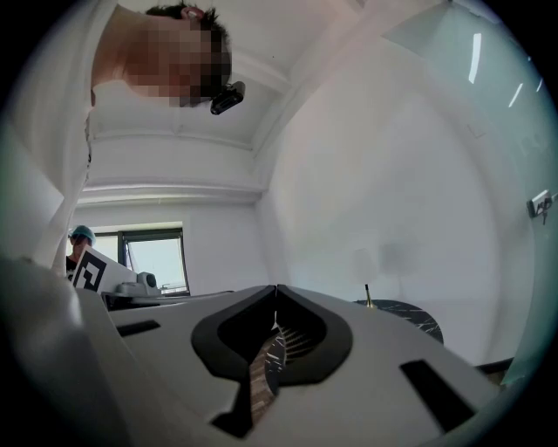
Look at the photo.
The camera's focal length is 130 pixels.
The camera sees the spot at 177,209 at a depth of 140 centimeters.
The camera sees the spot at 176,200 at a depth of 133 centimeters.
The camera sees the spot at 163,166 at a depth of 135 centimeters.
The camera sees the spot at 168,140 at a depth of 145 centimeters.
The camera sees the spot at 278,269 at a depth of 162 centimeters.
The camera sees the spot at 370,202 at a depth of 75 centimeters.
